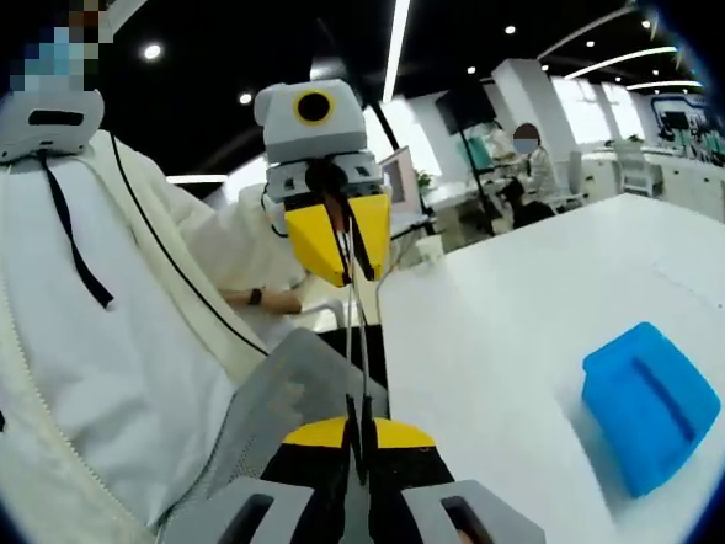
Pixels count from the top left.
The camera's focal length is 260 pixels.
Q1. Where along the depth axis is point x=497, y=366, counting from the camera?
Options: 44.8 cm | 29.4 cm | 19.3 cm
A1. 29.4 cm

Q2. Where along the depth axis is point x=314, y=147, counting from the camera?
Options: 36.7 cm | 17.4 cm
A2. 17.4 cm

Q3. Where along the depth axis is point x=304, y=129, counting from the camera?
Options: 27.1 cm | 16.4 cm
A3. 16.4 cm

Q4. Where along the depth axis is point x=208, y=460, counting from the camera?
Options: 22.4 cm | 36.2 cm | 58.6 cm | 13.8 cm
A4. 13.8 cm

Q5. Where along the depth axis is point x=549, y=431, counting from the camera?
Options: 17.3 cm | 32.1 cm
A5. 17.3 cm

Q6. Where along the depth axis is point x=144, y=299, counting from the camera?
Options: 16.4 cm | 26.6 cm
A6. 16.4 cm

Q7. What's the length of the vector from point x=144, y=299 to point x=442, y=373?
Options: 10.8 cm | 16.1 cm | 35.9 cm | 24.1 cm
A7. 35.9 cm

